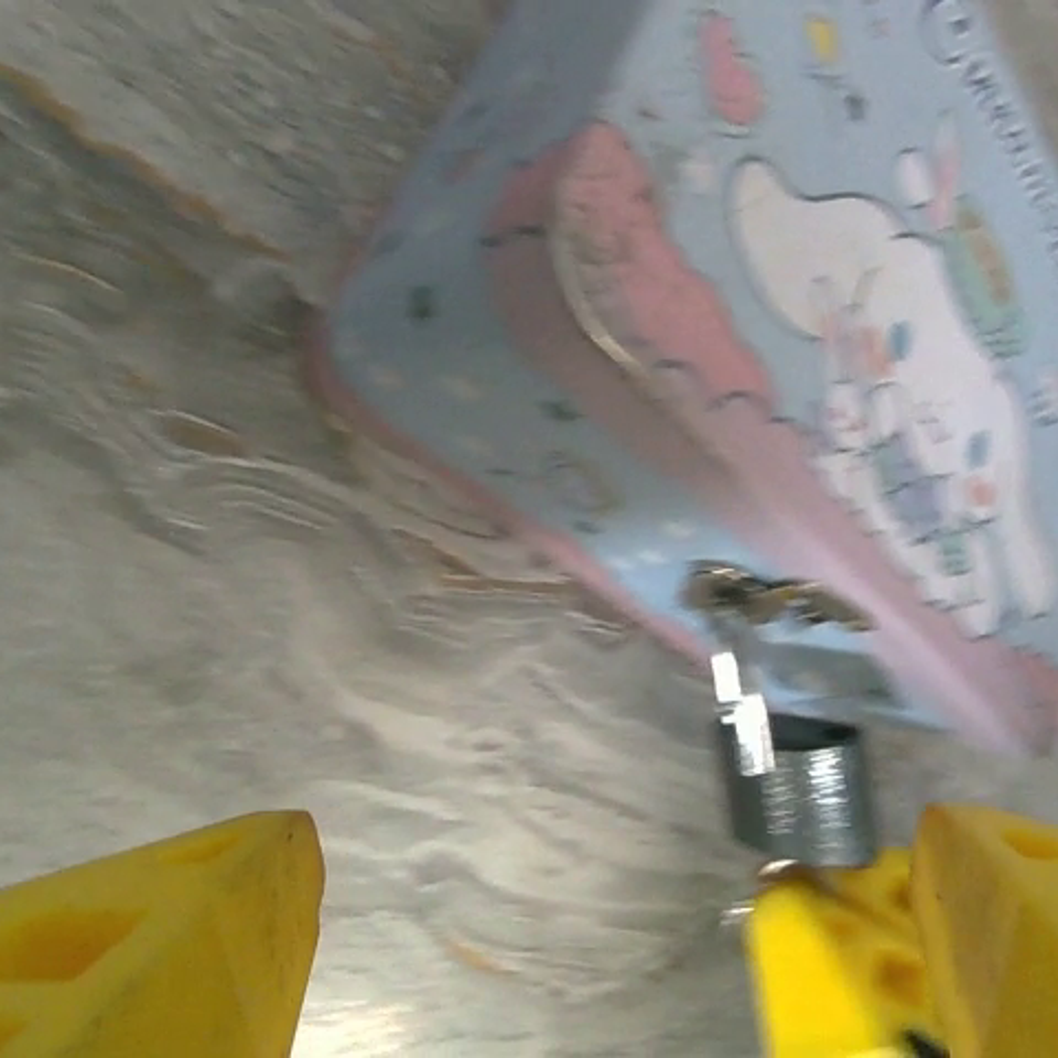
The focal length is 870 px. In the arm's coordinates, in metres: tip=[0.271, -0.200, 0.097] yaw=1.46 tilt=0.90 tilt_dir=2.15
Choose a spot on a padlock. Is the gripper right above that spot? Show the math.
Padlock: at (794, 783)
Where the gripper would land: (288, 755)
Error right in the image ≈ 0.081 m
Error up in the image ≈ -0.009 m
Image right, in the arm's axes = (cos(yaw), sin(yaw)) = (cos(1.46), sin(1.46)) = (0.111, 0.994)
Image up, in the arm's axes = (-sin(yaw), cos(yaw)) = (-0.994, 0.111)
Move = error right × image right + error up × image up = 0.081 × (0.111, 0.994) + (-0.009) × (-0.994, 0.111) = (0.018, 0.080) m
Goal = tip + move = (0.271, -0.200) + (0.018, 0.080) = (0.289, -0.120) m
Length of the move = √(0.018² + 0.080²) = 0.082 m
Lined up (within 0.02 m)? 0.082 ≥ 0.02, so no
